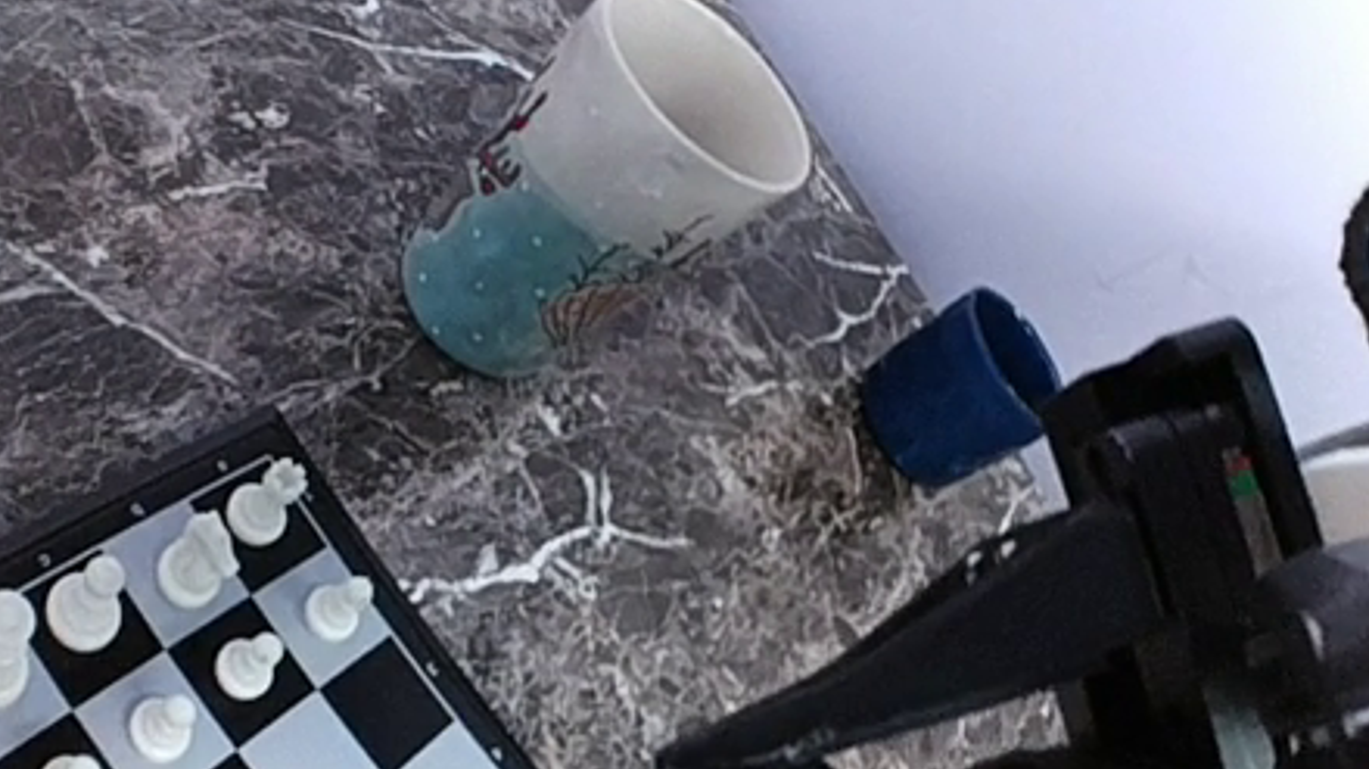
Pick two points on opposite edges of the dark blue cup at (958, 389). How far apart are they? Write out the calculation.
True size ~ 8.2 cm
Opposite edges: (915, 331), (1005, 453)
Size in pixels = sqrt((1005 - 915)**2 + (453 - 331)**2) = 152 px
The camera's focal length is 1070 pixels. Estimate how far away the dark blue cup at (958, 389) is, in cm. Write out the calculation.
Distance = focal length * true size / size in pixels = 1070 * 8.2 / 152 = 57.7 cm
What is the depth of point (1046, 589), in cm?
14.1
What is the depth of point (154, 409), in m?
0.29
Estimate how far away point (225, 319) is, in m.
0.33
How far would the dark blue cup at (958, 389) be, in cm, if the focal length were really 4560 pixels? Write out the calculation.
Distance = focal length * true size / size in pixels = 4560 * 8.2 / 152 = 246.0 cm
